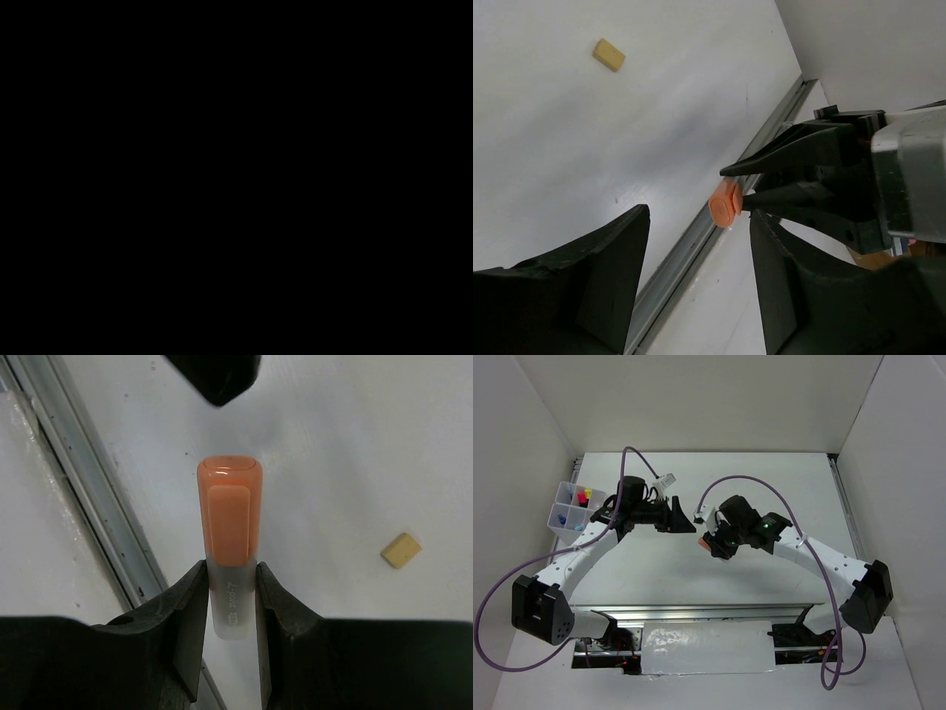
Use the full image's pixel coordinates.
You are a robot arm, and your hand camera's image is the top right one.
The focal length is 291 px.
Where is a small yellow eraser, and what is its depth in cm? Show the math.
Position in the image: (610, 55)
Edge pixels: (602, 63), (614, 47)
Span in the image = sqrt((614 - 602)**2 + (63 - 47)**2) = 20 px
Physical span ~ 2.4 cm
Depth = focal length * physical span / span in the image = 291 * 2.4 / 20 = 34.9 cm
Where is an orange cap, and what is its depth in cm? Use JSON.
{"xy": [724, 205], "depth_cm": 18.6}
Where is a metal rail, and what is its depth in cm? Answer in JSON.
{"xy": [694, 244], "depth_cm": 44.4}
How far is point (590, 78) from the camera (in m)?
0.33
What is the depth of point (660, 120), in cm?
40.1
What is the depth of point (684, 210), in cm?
42.8
